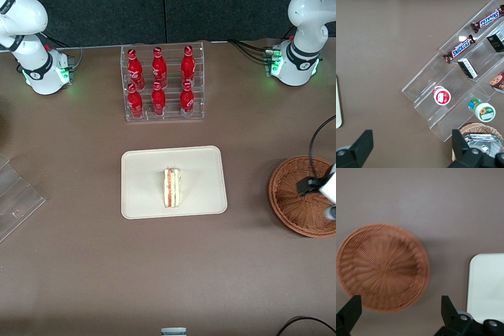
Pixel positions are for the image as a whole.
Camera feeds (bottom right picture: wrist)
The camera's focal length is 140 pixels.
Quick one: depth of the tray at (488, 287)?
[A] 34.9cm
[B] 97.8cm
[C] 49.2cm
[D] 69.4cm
[C] 49.2cm
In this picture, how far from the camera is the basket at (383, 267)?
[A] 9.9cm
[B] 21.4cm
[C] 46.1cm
[C] 46.1cm
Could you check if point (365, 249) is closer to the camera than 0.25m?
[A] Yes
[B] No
[B] No
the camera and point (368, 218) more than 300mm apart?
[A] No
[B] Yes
[B] Yes
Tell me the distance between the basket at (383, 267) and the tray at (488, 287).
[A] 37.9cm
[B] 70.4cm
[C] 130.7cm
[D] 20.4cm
[A] 37.9cm
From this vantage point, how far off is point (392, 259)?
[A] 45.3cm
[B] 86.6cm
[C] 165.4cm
[A] 45.3cm
